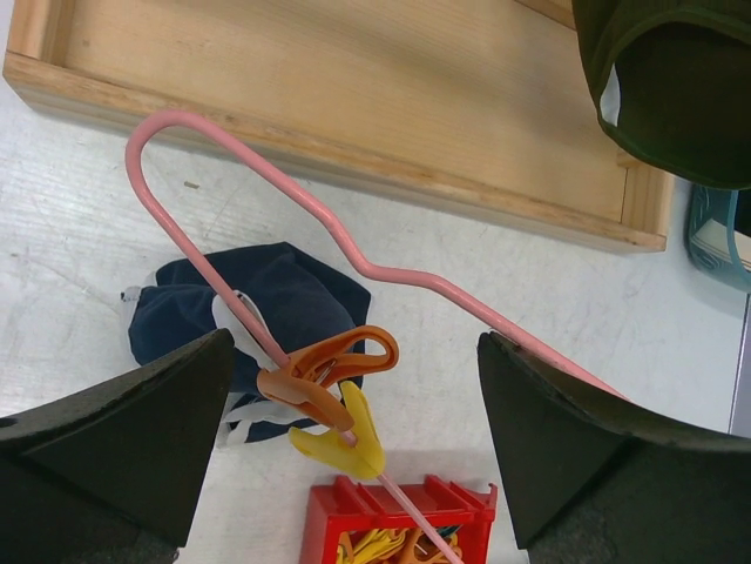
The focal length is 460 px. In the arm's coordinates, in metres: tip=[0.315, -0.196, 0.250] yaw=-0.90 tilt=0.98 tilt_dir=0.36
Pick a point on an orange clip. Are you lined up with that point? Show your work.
Orange clip: pixel (317, 367)
Spot straight below the gripper: (246, 315)
Gap right in the image ≈ -0.003 m
Gap up in the image ≈ -0.013 m
Image right, in the arm's axes = (cos(yaw), sin(yaw)) = (cos(-0.90), sin(-0.90)) = (0.622, -0.783)
Image up, in the arm's axes = (-sin(yaw), cos(yaw)) = (0.783, 0.622)
Move = gap right * image right + gap up * image up = -0.003 * (0.622, -0.783) + (-0.013) * (0.783, 0.622) = (-0.012, -0.006) m
Target = tip + move = (0.315, -0.196) + (-0.012, -0.006) = (0.303, -0.202) m
Distance to move = sqrt((-0.012)^2 + (-0.006)^2) = 0.013 m
Lined up (within 0.02 m)? 0.013 < 0.02, so yes
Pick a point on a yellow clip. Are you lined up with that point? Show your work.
Yellow clip: pixel (360, 461)
Spot straight below the gripper: (246, 315)
Gap right in the image ≈ 0.011 m
Gap up in the image ≈ -0.047 m
Image right, in the arm's axes = (cos(yaw), sin(yaw)) = (cos(-0.90), sin(-0.90)) = (0.622, -0.783)
Image up, in the arm's axes = (-sin(yaw), cos(yaw)) = (0.783, 0.622)
Move = gap right * image right + gap up * image up = 0.011 * (0.622, -0.783) + (-0.047) * (0.783, 0.622) = (-0.030, -0.038) m
Target = tip + move = (0.315, -0.196) + (-0.030, -0.038) = (0.285, -0.234) m
Distance to move = sqrt((-0.030)^2 + (-0.038)^2) = 0.048 m
Lined up (within 0.02 m)? 0.048 >= 0.02, so no
